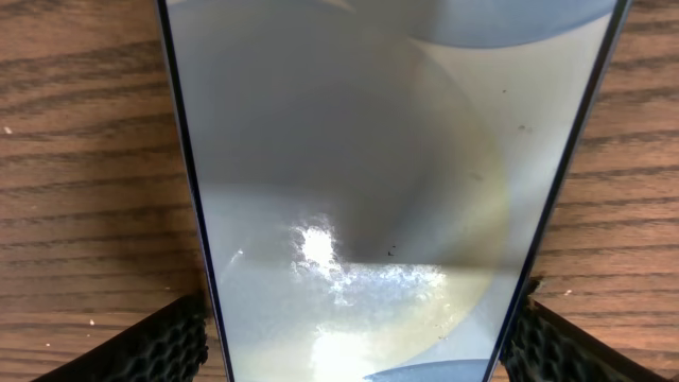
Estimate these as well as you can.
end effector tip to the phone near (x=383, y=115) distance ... 5.7 centimetres.
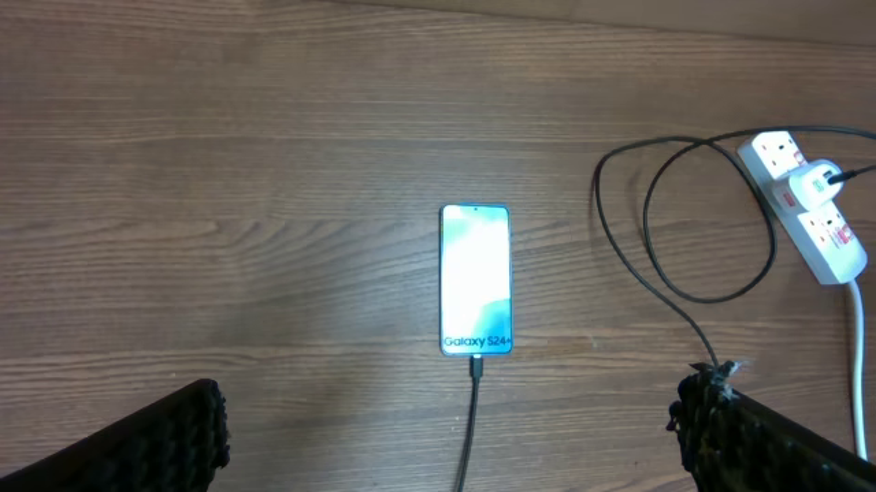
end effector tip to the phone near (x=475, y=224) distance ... 39.0 centimetres.
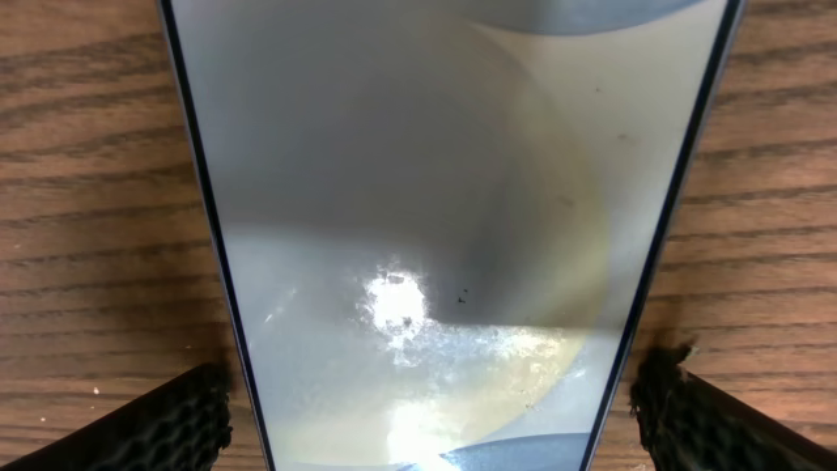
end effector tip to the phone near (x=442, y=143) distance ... 5.7 centimetres.
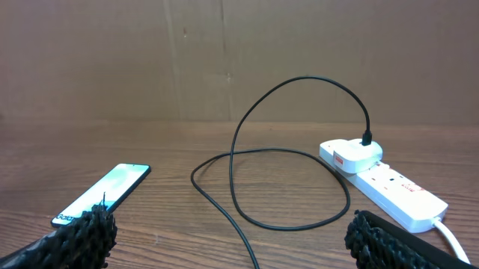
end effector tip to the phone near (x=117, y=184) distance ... 39.0 centimetres.
